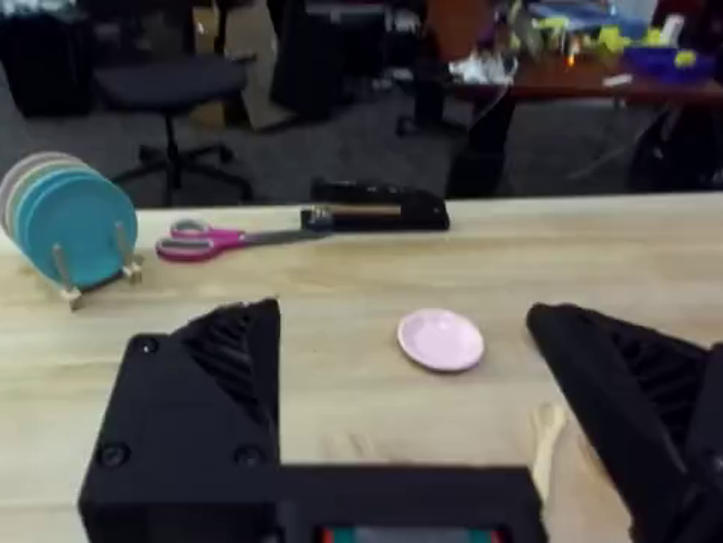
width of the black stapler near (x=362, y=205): 58 mm.
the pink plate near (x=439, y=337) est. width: 78 mm.
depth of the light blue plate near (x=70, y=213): 541 mm.
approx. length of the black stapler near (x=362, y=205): 162 mm.
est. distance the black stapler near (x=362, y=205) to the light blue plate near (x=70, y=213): 331 mm.
